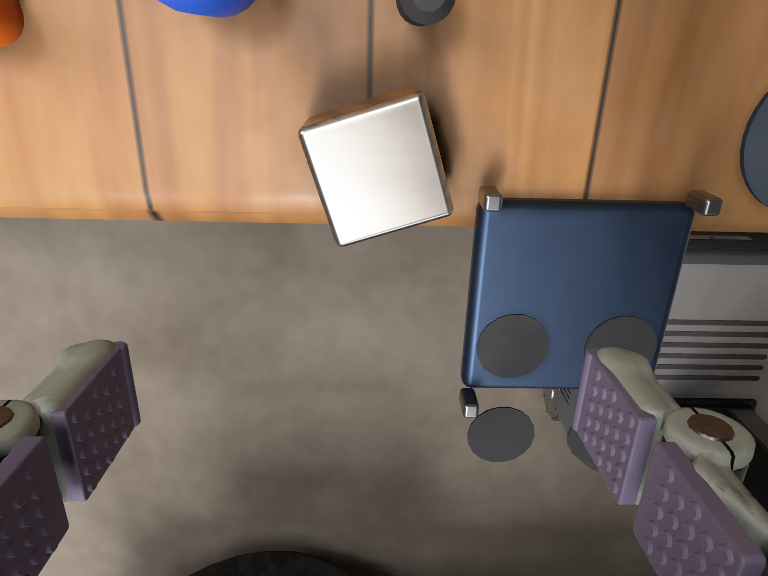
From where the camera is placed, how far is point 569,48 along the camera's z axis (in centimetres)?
23.5

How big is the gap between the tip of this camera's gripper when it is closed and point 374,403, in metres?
1.211

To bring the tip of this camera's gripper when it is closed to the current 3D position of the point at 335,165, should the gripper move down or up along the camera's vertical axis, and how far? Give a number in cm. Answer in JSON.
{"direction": "up", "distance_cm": 7.0}

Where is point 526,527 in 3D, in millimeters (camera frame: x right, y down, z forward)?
(373, 626, 1489)

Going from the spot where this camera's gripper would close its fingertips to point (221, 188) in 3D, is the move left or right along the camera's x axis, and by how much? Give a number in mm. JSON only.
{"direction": "left", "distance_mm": 67}

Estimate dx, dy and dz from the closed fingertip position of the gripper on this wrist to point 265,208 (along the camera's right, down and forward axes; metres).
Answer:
(-0.049, -0.060, 0.124)

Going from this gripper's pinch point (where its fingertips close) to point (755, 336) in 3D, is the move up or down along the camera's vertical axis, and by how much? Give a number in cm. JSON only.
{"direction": "down", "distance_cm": 6.1}

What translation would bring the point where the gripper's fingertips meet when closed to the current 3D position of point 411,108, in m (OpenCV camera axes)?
(0.016, -0.089, 0.072)

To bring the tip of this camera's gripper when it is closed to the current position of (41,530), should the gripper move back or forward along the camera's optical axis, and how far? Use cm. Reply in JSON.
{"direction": "back", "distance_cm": 3.9}

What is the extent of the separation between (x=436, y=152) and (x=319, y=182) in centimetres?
4.6

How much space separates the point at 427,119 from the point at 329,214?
5.3cm

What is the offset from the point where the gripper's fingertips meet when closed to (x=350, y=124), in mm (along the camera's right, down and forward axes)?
(-6, -84, 74)

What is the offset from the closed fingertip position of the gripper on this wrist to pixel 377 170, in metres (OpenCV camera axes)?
(0.004, -0.068, 0.081)

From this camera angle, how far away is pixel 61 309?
121.2cm

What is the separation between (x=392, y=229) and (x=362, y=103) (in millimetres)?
52

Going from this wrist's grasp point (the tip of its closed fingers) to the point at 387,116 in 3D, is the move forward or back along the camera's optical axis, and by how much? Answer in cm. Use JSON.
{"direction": "forward", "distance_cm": 7.3}

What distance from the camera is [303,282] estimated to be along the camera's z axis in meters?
1.197

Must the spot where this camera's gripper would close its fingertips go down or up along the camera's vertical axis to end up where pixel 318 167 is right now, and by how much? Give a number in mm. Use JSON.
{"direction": "up", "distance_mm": 69}

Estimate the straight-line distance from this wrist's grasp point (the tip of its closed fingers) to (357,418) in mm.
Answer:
1236

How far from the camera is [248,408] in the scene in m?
1.322
